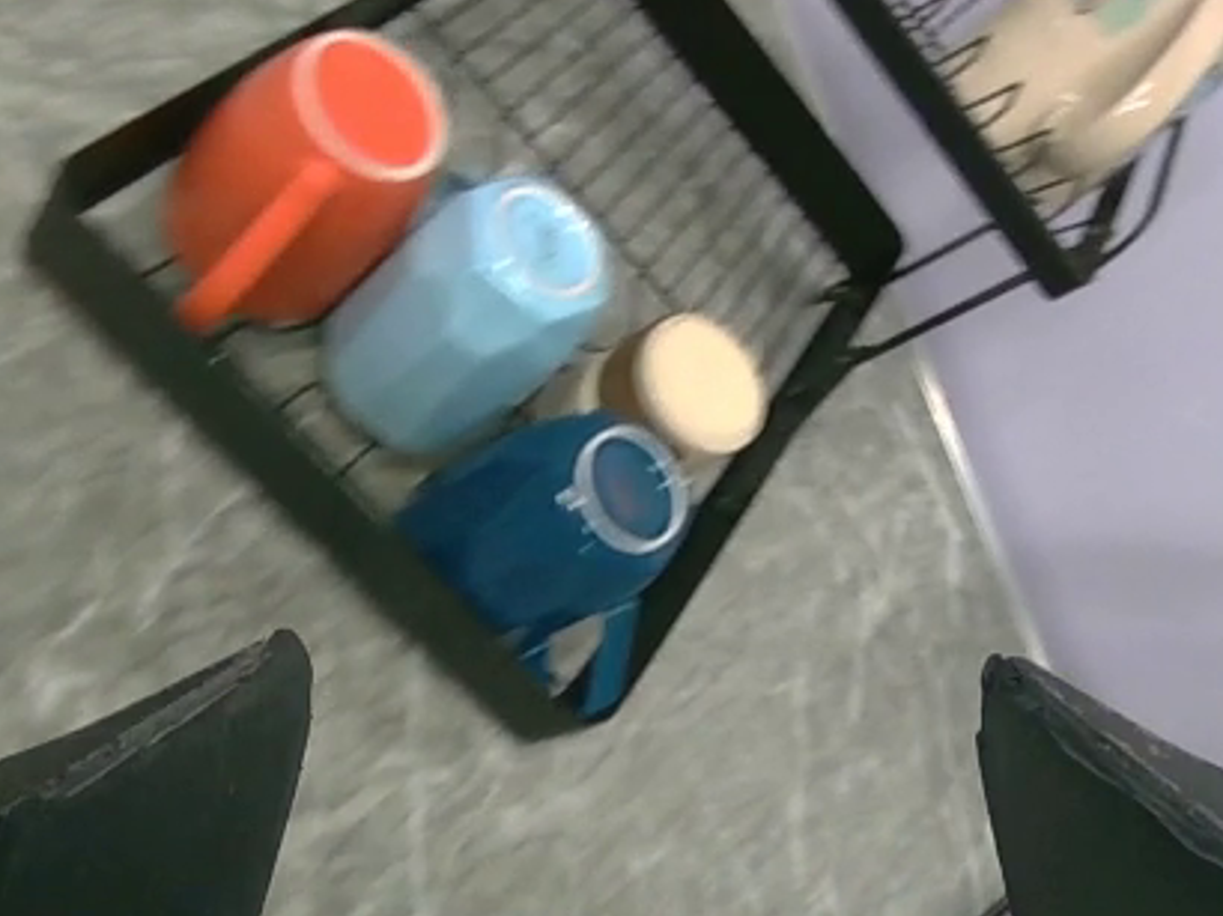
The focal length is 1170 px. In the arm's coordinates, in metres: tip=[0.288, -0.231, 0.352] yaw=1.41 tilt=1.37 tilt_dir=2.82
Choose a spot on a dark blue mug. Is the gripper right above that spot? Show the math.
Dark blue mug: at (550, 526)
Going straight down, the gripper lands at: (34, 909)
Gap right in the picture ≈ 0.112 m
Gap up in the picture ≈ 0.130 m
Picture right, in the arm's axes = (cos(yaw), sin(yaw)) = (cos(1.41), sin(1.41)) = (0.160, 0.987)
Picture up, in the arm's axes = (-sin(yaw), cos(yaw)) = (-0.987, 0.160)
Move = gap right × picture right + gap up × picture up = 0.112 × (0.160, 0.987) + 0.130 × (-0.987, 0.160) = (-0.110, 0.131) m
Goal = tip + move = (0.288, -0.231) + (-0.110, 0.131) = (0.178, -0.100) m
Length of the move = √((-0.110)² + 0.131²) = 0.171 m
Lined up (within 0.02 m)? 0.171 ≥ 0.02, so no
